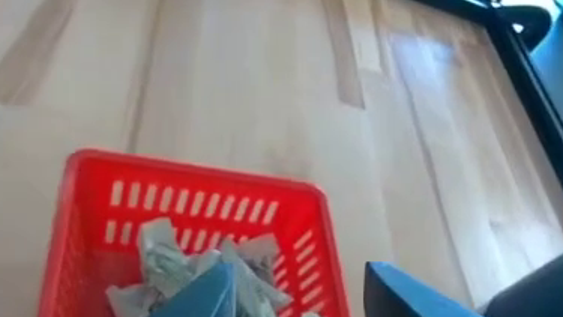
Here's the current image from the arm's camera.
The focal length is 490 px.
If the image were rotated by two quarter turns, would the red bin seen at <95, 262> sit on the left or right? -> right
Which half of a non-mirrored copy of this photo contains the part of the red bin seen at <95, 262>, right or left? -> left
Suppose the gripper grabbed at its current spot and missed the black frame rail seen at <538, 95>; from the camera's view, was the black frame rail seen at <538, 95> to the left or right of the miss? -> right
